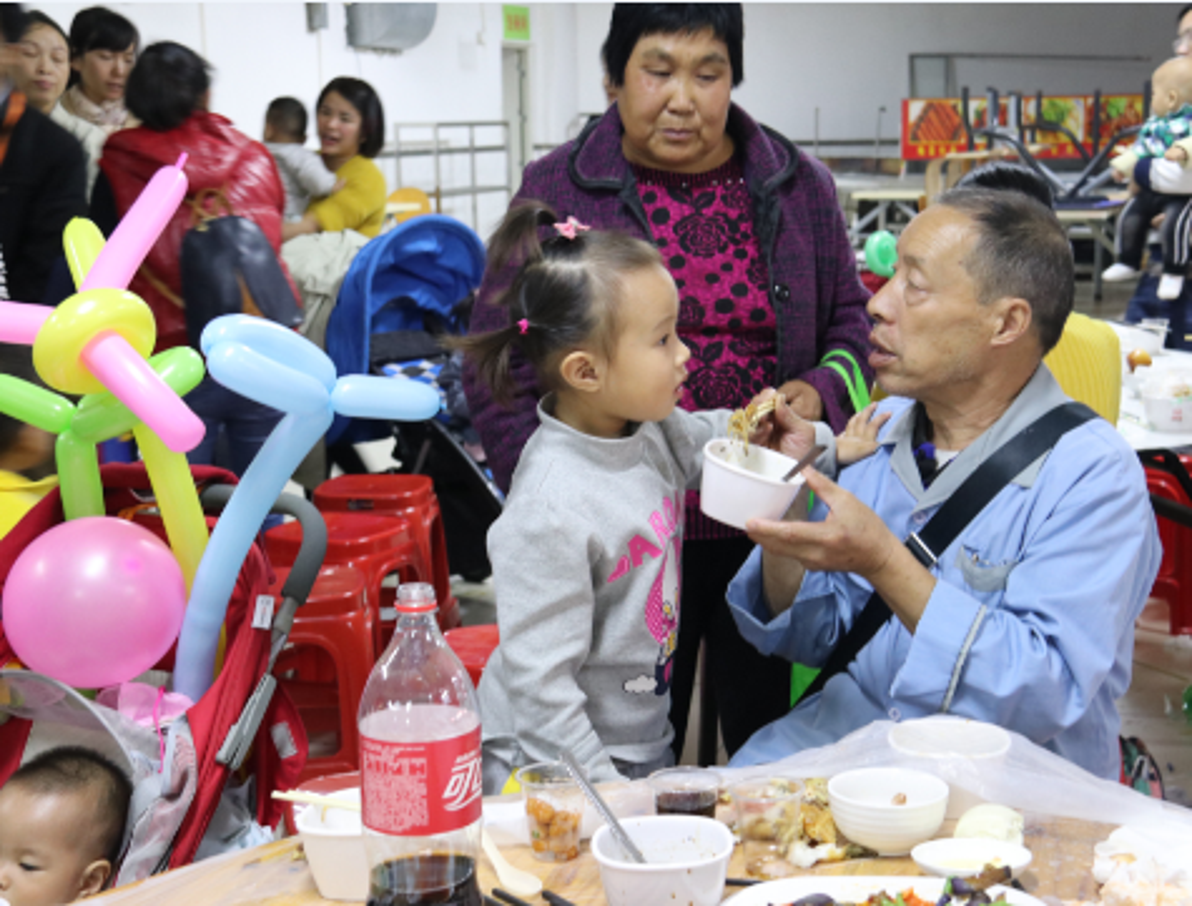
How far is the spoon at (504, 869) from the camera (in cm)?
123.8
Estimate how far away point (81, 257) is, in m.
1.957
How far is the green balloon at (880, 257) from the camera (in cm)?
446.1
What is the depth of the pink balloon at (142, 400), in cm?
161.2
